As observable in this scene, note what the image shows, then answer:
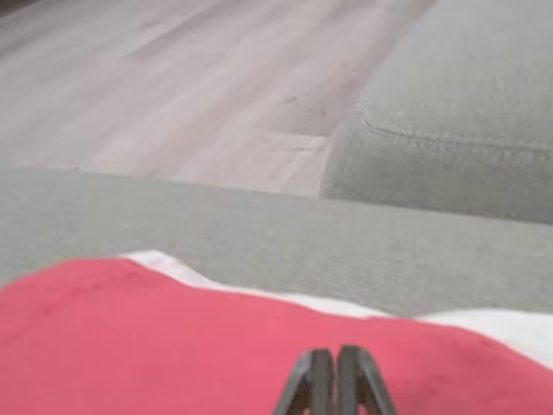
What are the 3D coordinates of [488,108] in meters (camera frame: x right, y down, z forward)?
(0.129, -0.060, 0.386)

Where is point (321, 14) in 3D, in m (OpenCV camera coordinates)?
(0.127, -0.519, 1.809)

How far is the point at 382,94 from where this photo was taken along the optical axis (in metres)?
0.438

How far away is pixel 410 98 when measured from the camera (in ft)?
1.378

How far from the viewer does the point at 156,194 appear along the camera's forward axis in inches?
11.33

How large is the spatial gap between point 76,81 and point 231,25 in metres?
0.454

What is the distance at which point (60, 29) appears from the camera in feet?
6.736

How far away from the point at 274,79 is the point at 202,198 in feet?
3.908

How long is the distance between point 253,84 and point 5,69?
752 mm

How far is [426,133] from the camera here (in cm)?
39.4

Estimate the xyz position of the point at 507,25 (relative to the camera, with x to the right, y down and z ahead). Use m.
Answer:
(0.164, -0.128, 0.456)

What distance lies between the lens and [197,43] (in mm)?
1739

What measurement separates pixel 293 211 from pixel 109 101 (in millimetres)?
1290

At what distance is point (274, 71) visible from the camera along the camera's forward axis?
1482 millimetres

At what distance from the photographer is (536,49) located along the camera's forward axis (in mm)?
415

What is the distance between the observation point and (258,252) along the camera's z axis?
0.765 ft
